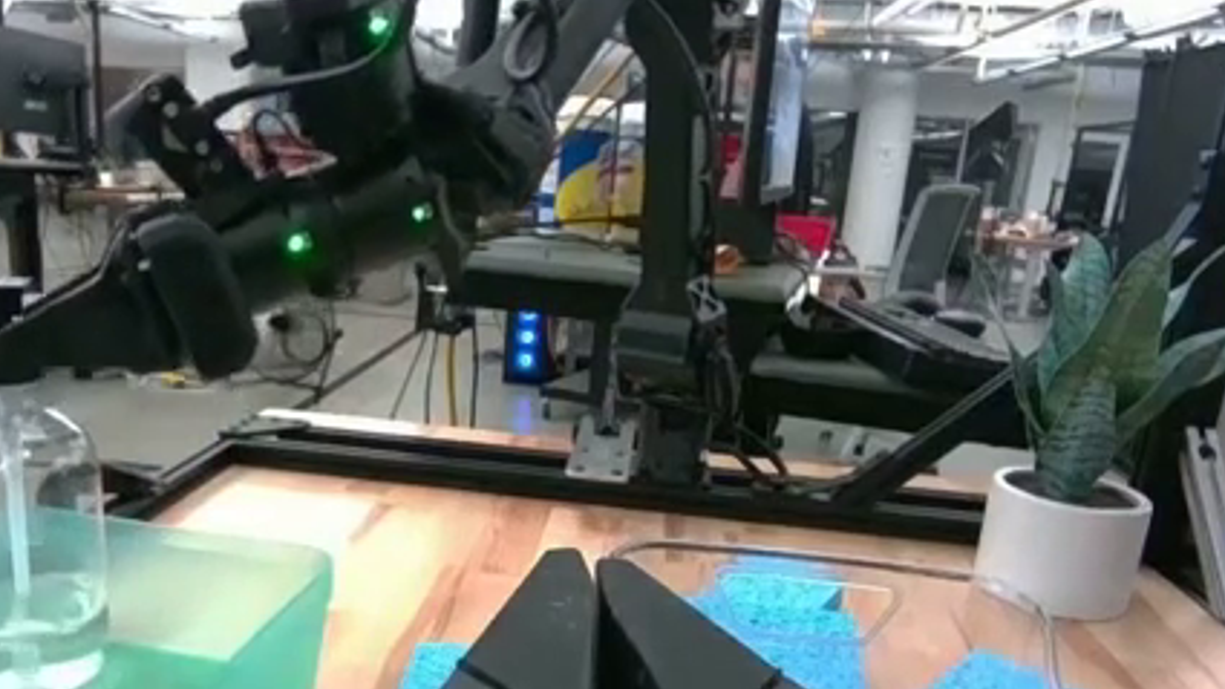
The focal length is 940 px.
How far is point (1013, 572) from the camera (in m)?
0.619
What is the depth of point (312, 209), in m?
0.389
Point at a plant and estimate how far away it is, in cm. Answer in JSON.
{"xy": [1099, 381], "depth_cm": 58.8}
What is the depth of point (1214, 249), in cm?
61.6
